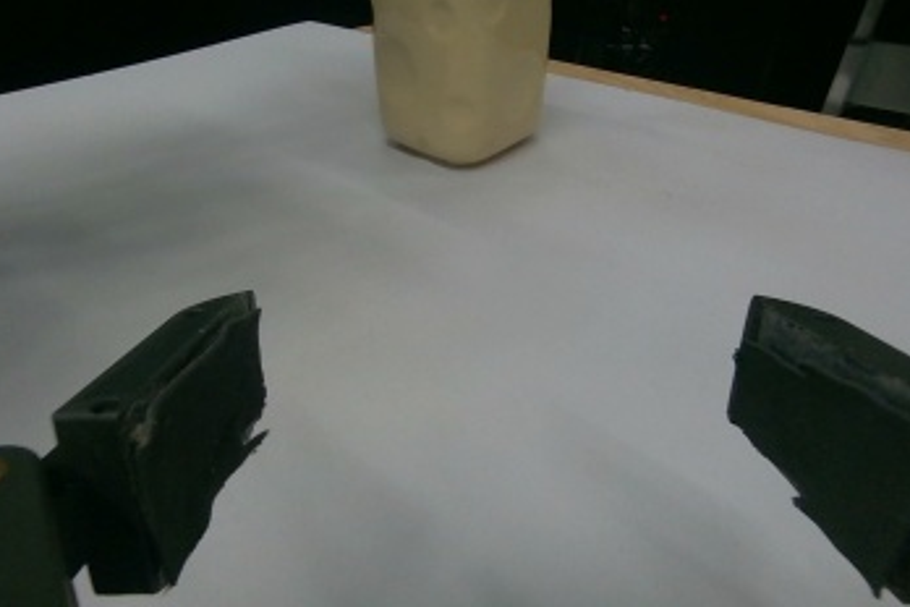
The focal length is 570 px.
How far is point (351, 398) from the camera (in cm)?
19.8
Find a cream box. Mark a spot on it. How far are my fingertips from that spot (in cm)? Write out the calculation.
Where the fingertips would meet: at (483, 325), depth ≈ 11.2 cm
Cream box: at (461, 64), depth ≈ 29.5 cm
Ahead = object depth - fingertip depth = 29.5 - 11.2 = 18.3 cm
Right of the fingertips ≈ 0.3 cm
Down from the fingertips ≈ -12.5 cm
Straight-line distance = √(ahead² + right² + down²) = √(18.3² + 0.3² + (-12.5)²) = 22.2 cm
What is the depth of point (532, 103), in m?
0.342
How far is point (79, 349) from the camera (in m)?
0.223
